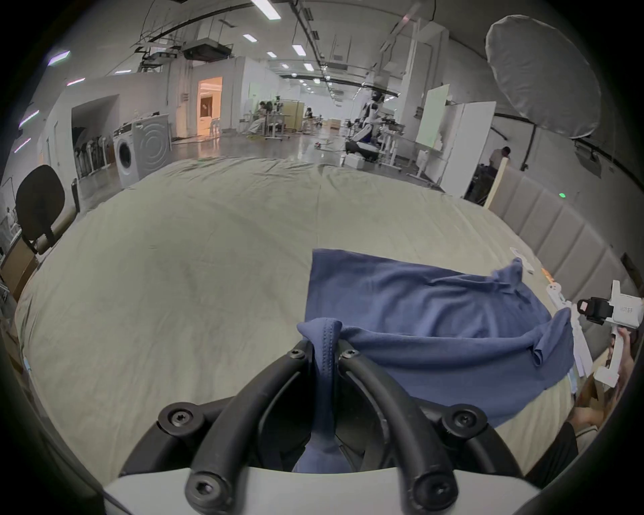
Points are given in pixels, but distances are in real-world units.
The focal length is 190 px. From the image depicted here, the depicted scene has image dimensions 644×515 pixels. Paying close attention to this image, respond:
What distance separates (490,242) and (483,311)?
450 mm

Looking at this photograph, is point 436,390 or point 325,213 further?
point 325,213

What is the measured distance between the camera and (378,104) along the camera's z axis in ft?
9.410

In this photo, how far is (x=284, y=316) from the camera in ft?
0.733

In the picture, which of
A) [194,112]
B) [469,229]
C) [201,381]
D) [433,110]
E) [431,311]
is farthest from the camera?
[194,112]

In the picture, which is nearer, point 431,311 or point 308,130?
point 431,311

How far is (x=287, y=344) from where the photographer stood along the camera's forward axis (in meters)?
0.195

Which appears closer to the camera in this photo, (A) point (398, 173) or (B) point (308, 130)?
(A) point (398, 173)

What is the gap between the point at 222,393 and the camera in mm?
140

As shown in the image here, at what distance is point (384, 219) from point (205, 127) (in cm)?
741.2

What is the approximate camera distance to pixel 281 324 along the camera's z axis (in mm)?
214

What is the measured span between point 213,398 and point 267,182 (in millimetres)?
563

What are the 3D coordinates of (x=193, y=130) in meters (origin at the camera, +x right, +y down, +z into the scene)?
(-4.464, -4.454, 4.651)

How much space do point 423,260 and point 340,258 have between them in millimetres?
190

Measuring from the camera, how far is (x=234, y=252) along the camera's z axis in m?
0.294

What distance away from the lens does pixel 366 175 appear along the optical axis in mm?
789

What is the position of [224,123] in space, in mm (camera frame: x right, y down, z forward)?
(-3274, -4527, 4841)

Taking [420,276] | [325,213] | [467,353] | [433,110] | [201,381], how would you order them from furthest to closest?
[433,110], [325,213], [420,276], [467,353], [201,381]

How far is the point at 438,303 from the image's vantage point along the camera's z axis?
0.262 meters

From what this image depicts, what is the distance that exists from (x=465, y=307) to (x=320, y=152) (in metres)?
4.138

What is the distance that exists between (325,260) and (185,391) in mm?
254

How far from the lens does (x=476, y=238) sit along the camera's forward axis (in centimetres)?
51.0

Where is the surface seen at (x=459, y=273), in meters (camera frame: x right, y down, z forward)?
(0.274, 0.030, 0.318)
